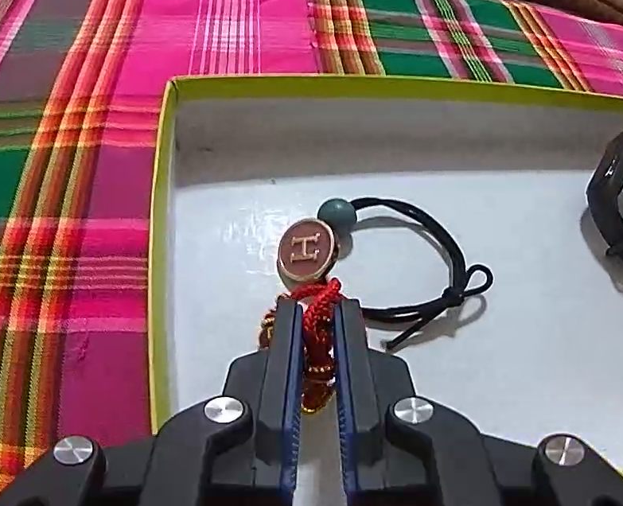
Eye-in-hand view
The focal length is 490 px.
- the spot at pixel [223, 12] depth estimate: 237 mm
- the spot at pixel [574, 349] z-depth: 158 mm
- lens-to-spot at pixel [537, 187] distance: 199 mm
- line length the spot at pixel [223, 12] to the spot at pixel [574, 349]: 233 mm
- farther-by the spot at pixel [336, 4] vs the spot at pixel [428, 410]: 178 mm
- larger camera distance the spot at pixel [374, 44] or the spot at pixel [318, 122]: the spot at pixel [374, 44]
